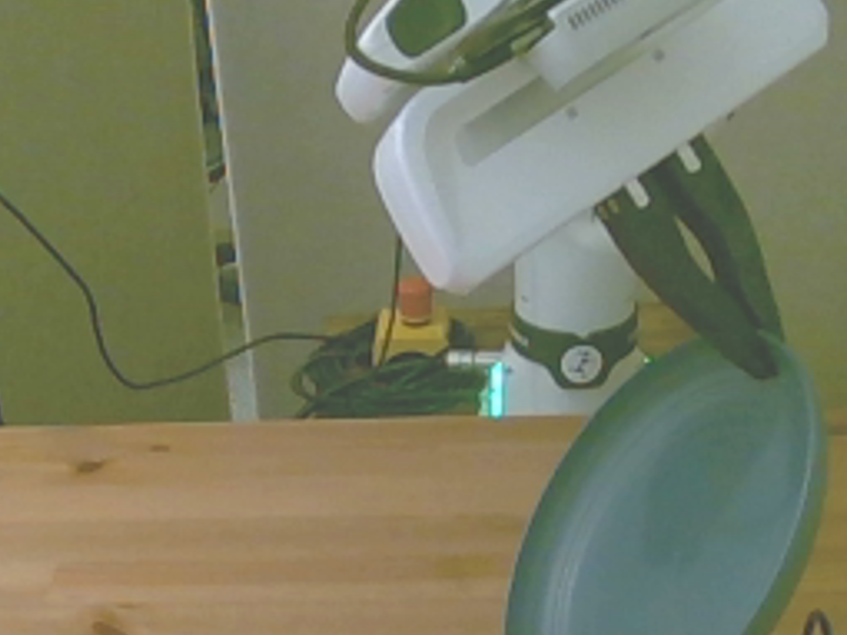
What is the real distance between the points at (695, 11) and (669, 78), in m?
0.029
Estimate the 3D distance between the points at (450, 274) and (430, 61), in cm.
7.9
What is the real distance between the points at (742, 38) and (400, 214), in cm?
15.9
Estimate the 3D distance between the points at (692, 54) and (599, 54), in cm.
3.8
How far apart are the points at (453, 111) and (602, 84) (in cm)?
6.3
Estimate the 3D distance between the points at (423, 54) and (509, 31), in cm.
4.4
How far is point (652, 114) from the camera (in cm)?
51.6
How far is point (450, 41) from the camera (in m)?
0.484
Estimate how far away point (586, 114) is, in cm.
51.1
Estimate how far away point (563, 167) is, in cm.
50.9
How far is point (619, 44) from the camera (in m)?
0.515
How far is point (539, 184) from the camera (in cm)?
50.8
